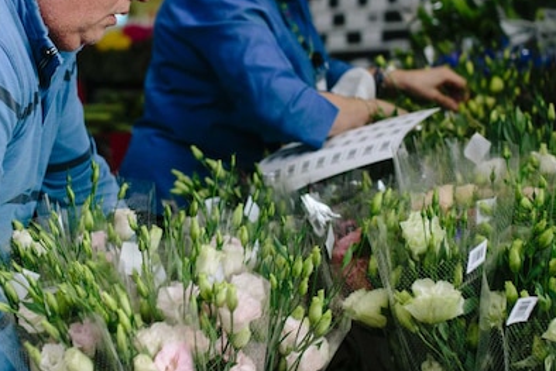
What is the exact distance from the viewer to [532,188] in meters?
1.28

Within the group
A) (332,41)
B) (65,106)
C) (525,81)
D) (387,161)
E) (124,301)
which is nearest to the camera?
(124,301)

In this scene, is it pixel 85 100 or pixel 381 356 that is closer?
pixel 381 356

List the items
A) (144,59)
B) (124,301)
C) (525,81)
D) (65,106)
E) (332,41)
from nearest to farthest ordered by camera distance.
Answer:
(124,301)
(65,106)
(525,81)
(144,59)
(332,41)

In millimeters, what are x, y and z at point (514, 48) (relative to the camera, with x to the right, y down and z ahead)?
(512, -299, 2234)

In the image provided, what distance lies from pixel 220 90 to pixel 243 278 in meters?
1.03

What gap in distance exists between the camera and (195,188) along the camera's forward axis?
1.44 meters

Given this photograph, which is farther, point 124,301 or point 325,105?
point 325,105

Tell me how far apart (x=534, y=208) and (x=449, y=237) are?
11cm

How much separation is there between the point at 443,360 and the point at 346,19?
417 centimetres

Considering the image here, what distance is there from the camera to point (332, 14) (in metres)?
5.20

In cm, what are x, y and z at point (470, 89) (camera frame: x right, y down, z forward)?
(38, -19, 200)

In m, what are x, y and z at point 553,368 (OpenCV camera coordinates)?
(0.30, 0.20, 1.11)

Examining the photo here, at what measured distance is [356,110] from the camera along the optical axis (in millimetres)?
1879

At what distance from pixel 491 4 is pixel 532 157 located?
1.18 metres

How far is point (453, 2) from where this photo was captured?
2.49 m

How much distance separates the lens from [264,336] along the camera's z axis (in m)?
1.01

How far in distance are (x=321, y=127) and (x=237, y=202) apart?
482mm

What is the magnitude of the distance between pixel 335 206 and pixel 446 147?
0.67 feet

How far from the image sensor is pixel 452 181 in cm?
135

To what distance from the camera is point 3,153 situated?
993 millimetres

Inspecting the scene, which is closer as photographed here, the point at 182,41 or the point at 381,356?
the point at 381,356

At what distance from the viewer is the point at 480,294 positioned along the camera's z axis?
3.69ft
